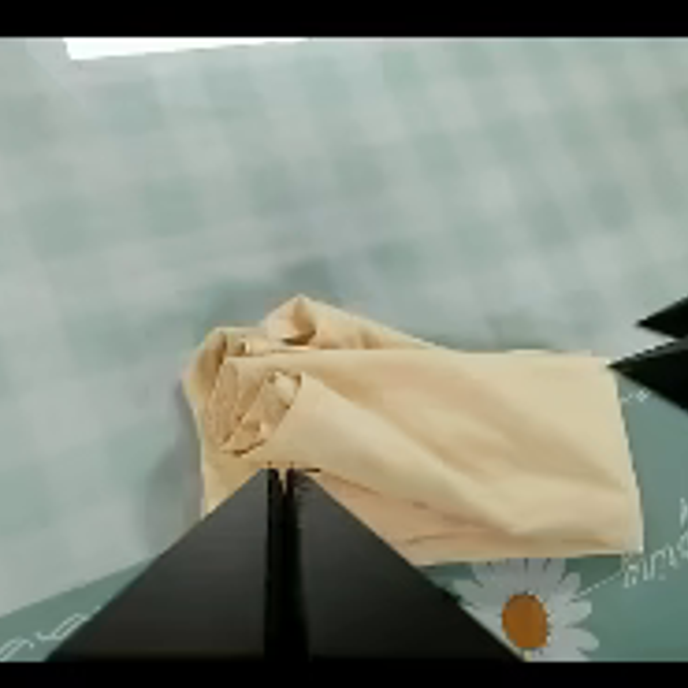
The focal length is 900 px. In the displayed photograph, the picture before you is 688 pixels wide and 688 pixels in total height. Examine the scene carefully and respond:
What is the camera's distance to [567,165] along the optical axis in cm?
76.5

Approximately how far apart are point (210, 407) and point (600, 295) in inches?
13.92

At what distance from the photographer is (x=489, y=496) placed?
0.605 metres

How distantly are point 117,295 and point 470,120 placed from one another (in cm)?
33.6

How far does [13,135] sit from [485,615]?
1.446 feet

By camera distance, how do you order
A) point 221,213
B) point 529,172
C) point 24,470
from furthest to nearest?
point 529,172 → point 221,213 → point 24,470

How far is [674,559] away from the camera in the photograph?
0.690m

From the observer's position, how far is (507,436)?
628 millimetres

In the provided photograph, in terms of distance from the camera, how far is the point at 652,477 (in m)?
0.705

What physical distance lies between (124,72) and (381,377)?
0.887ft

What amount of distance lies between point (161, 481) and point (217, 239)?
16.8 centimetres

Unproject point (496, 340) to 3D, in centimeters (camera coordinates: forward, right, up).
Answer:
(67.8, 11.4, 0.3)

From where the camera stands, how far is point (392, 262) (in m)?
0.656

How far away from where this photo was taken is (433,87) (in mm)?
724

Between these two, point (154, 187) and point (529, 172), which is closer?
point (154, 187)

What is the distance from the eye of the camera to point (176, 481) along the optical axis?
0.537 metres

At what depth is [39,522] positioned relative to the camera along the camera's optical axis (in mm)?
495

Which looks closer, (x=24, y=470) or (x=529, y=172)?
(x=24, y=470)

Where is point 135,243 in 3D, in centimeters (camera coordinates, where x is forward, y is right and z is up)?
(57.1, -13.4, 6.5)

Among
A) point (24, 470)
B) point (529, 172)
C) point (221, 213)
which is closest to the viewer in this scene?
point (24, 470)

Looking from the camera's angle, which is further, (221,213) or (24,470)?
(221,213)

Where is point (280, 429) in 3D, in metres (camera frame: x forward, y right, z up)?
(0.550, -0.039, -0.053)

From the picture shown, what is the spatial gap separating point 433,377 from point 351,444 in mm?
83
